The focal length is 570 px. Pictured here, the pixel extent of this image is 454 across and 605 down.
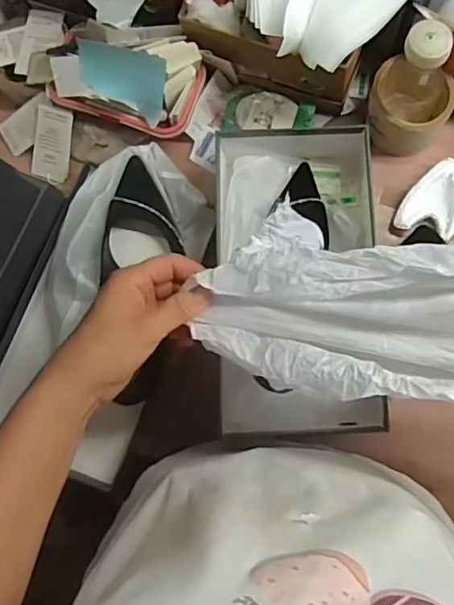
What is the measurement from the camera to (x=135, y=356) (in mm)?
418

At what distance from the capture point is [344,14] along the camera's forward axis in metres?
0.505

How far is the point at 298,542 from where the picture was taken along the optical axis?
1.119ft

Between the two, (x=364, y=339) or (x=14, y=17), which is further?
(x=14, y=17)

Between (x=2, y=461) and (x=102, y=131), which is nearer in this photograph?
(x=2, y=461)

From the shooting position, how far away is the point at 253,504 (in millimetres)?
387

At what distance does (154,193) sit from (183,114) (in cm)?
9.1

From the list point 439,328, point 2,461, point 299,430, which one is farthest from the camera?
point 299,430

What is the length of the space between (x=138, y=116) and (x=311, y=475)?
1.331 feet

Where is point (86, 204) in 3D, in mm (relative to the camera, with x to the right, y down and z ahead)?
(-143, -104, 607)

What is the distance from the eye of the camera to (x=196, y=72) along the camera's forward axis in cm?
59.7

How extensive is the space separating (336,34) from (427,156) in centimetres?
20.1

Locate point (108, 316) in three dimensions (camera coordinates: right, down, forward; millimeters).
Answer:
(-80, 7, 414)

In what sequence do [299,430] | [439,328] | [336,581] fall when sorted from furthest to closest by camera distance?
[299,430] → [439,328] → [336,581]

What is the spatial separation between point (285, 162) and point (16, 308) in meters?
0.323

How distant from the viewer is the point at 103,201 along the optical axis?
609 millimetres

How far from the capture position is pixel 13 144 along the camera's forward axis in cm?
68.6

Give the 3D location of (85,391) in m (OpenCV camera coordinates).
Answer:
(-0.091, 0.056, 0.409)

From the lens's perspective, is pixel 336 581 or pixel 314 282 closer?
pixel 336 581

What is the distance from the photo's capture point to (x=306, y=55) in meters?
0.530

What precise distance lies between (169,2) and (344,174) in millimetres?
261

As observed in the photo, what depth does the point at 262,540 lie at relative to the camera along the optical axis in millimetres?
341

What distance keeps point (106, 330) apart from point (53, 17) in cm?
44.1
